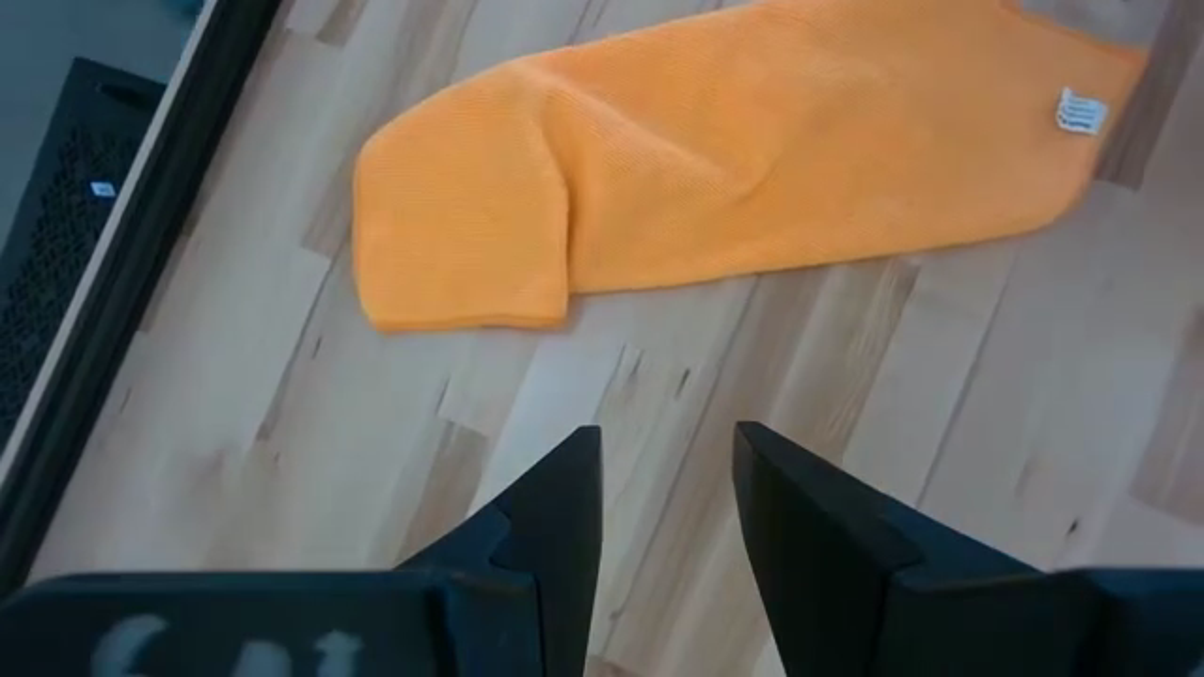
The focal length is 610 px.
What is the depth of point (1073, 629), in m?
0.037
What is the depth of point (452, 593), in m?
0.035
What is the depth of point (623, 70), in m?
0.343
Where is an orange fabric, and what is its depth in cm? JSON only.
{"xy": [772, 134], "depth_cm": 33.4}
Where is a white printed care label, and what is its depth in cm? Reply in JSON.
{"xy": [1080, 111], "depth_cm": 32.2}
